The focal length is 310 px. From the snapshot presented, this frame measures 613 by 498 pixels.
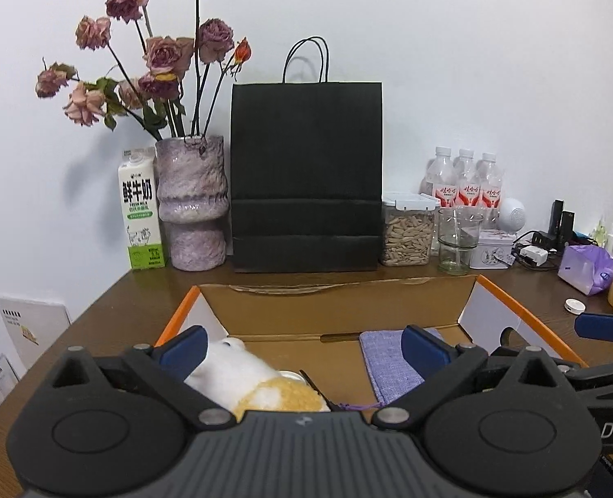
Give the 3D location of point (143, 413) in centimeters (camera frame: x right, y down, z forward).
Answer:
(-3.6, 3.6, 5.3)

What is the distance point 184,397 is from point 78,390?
29 millimetres

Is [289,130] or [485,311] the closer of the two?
[485,311]

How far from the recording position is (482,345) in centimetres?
29.1

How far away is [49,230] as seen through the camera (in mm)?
609

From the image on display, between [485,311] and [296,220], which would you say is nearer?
[485,311]

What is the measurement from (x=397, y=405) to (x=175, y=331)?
21.5 cm

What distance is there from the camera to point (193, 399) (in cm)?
6.5

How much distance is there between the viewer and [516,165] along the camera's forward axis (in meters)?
0.599

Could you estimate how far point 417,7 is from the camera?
48.2cm

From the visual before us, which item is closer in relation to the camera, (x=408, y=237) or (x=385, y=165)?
(x=408, y=237)

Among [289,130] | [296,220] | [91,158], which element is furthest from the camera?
[91,158]

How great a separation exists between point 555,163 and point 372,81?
1.810 ft

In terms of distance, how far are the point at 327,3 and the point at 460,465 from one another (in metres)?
0.709

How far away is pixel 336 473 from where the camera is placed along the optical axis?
4.2 cm

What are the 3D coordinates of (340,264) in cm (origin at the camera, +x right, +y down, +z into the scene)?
(6.1, 2.8, 53.4)

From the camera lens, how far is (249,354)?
0.219 meters

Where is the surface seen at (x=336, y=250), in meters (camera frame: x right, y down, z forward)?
(0.052, 0.002, 0.527)

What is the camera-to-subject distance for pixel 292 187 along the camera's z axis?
50.0 centimetres

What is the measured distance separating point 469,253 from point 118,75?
832mm

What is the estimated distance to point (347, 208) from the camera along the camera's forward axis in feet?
1.670

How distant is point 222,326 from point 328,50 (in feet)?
1.788

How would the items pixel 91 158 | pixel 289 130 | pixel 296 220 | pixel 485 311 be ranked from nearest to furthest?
1. pixel 485 311
2. pixel 289 130
3. pixel 296 220
4. pixel 91 158
